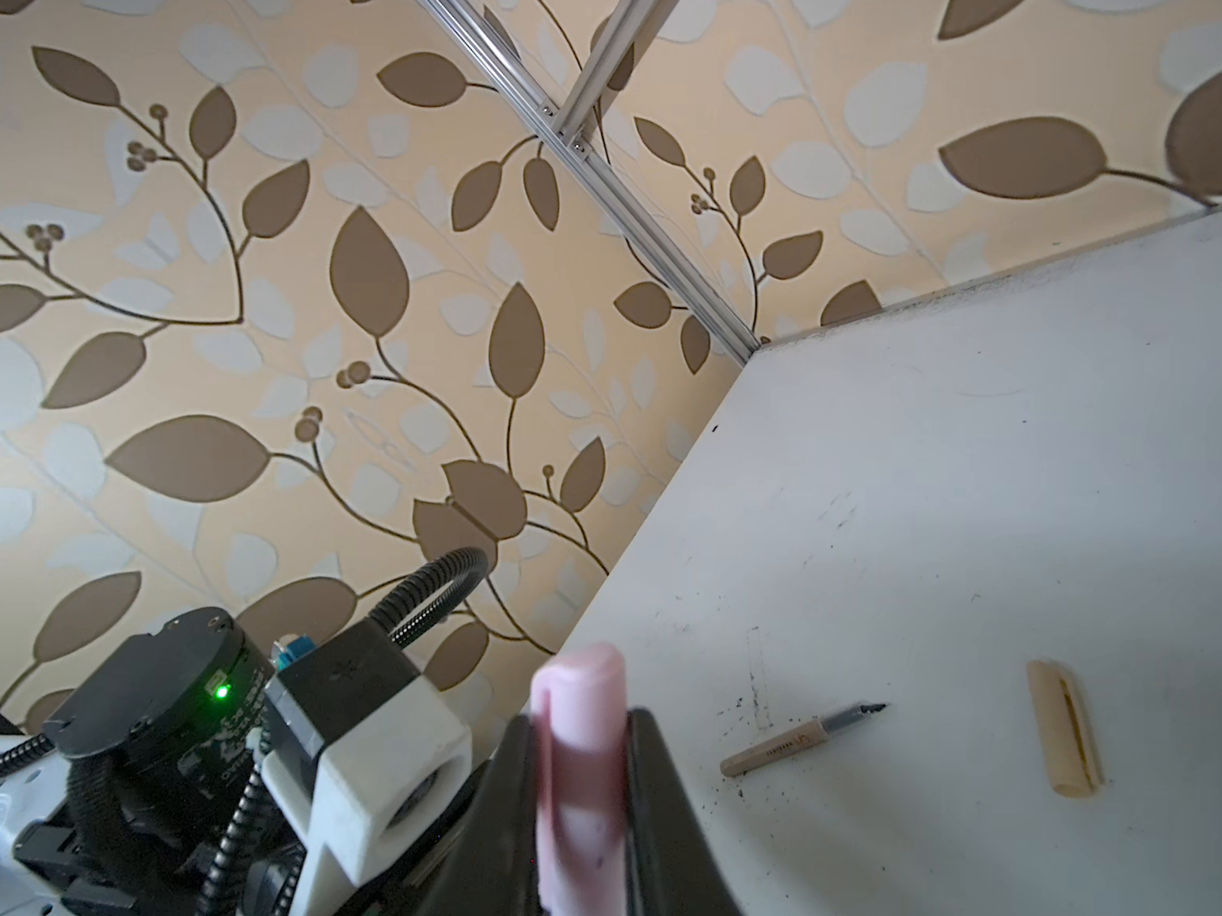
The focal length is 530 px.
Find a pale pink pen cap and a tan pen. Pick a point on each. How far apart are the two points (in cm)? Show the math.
Pale pink pen cap: pixel (579, 701), depth: about 8.5 cm
Tan pen: pixel (822, 727), depth: about 34.0 cm
Offset across the image: about 20.4 cm
Depth offset = 34.0 - 8.5 = 25.5 cm
Distance = sqrt(offset across the image^2 + depth offset^2) = sqrt(20.4^2 + 25.5^2) = 32.7 cm
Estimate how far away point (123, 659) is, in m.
0.202
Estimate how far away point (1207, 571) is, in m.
0.252
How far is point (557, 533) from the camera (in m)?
0.770
